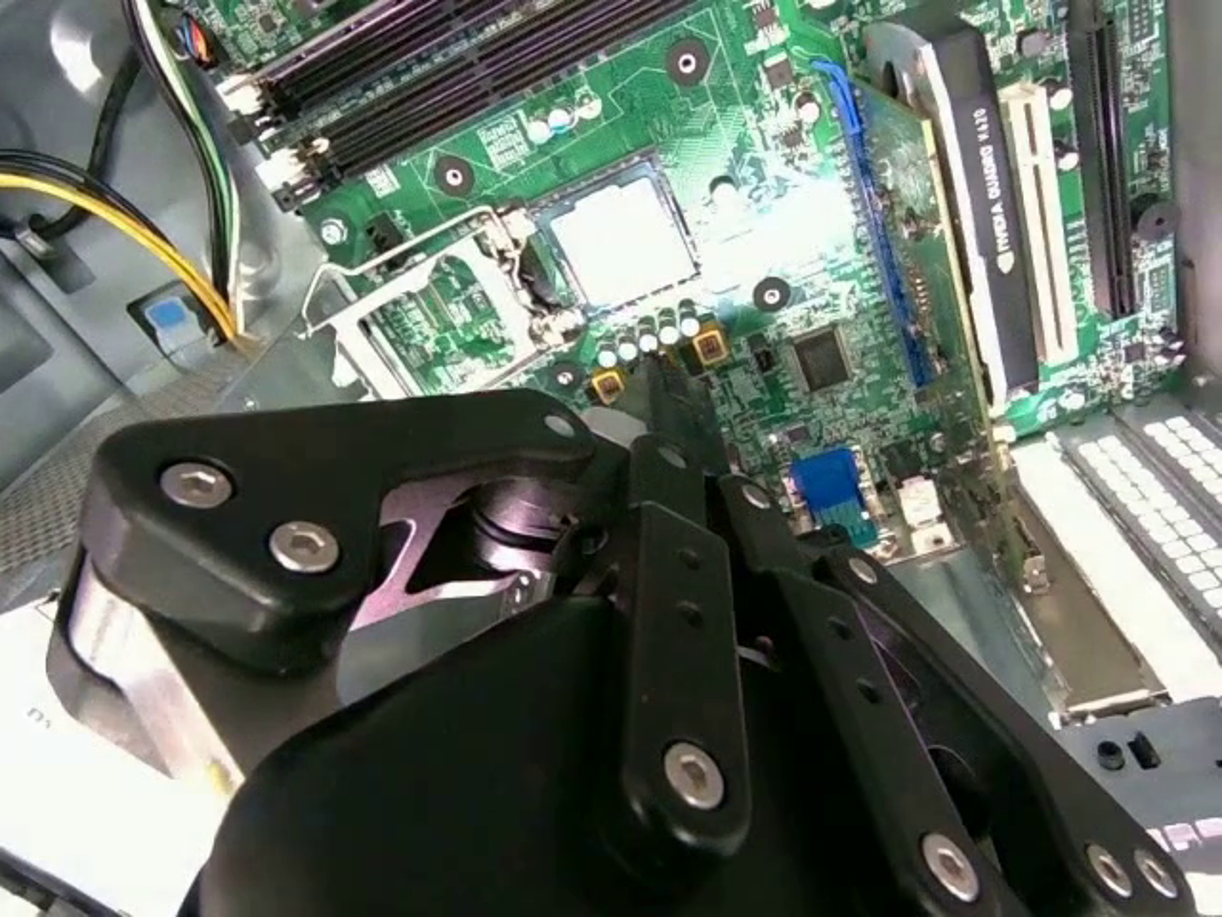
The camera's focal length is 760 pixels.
[request] How far should the jaws open to grab the pale square chip at column 621, row 237?
[reply] 34 millimetres
